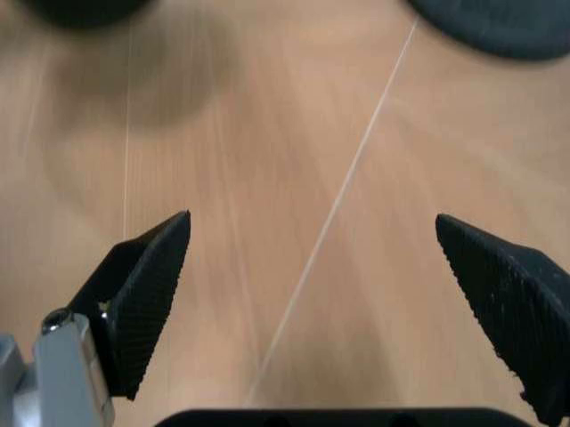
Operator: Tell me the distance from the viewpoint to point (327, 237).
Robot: Roughly 395 mm from the viewpoint.
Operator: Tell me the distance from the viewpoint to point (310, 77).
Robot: Roughly 537 mm from the viewpoint.
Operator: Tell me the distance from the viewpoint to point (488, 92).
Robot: Roughly 544 mm from the viewpoint.
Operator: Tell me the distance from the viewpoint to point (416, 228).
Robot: Roughly 408 mm from the viewpoint.
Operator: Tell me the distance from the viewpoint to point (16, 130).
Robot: Roughly 450 mm from the viewpoint.
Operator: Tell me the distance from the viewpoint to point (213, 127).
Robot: Roughly 473 mm from the viewpoint.
